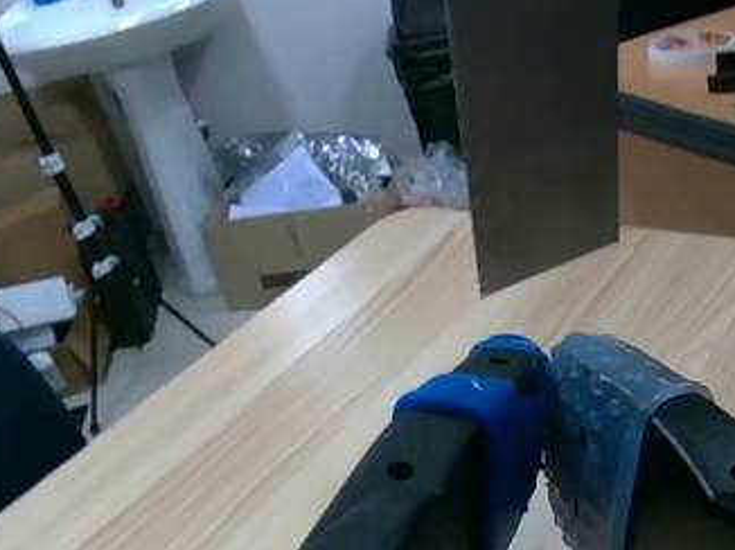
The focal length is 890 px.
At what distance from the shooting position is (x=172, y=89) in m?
2.435

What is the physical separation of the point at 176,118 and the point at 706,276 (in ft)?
6.738

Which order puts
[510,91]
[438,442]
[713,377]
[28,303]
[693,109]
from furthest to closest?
[28,303] → [693,109] → [713,377] → [510,91] → [438,442]

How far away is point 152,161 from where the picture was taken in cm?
246.8

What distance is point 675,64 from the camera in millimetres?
907

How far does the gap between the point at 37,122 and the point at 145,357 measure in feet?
2.103

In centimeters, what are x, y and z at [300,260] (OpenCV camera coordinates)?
(-16.2, -3.2, 227.4)

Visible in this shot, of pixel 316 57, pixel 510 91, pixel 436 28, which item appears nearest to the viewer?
pixel 510 91

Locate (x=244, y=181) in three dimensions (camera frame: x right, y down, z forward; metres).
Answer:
(-0.313, -0.237, 2.395)

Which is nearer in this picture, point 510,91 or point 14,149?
point 510,91

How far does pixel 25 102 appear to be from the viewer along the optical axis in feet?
6.007

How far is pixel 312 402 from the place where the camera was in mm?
547

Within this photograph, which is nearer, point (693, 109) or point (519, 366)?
point (519, 366)

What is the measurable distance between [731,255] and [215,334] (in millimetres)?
1836

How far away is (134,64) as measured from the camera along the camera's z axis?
2.354m

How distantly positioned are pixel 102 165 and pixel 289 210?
0.597 meters

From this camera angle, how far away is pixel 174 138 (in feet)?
8.032

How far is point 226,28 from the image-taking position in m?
2.610

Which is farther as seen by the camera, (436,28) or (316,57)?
(316,57)

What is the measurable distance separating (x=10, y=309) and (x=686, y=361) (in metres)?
1.883

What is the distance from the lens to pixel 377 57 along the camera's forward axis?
8.646 ft

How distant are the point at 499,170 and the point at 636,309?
0.399 meters

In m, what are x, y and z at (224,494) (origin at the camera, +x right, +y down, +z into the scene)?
(-0.079, 0.121, 0.488)
